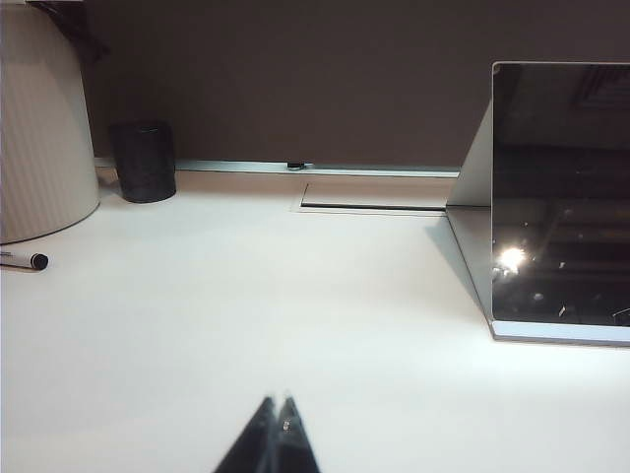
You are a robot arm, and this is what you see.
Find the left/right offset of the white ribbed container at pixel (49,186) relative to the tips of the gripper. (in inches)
12.3 left
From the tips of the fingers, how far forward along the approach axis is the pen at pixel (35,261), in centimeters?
22.5
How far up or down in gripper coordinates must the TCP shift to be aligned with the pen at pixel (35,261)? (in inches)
2.0 down
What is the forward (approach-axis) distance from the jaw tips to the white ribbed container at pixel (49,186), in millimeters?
321
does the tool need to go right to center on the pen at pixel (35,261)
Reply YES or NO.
NO
